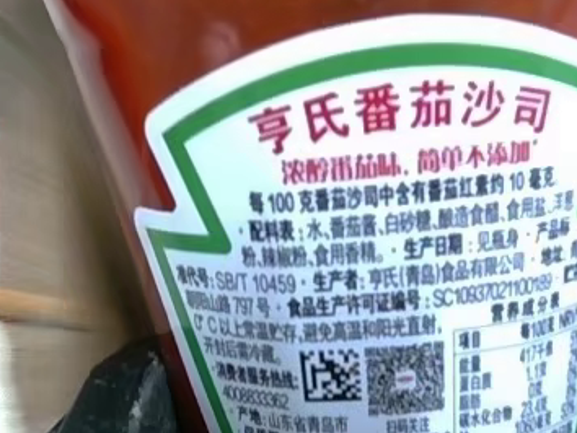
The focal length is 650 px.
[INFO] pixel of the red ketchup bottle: 365,217
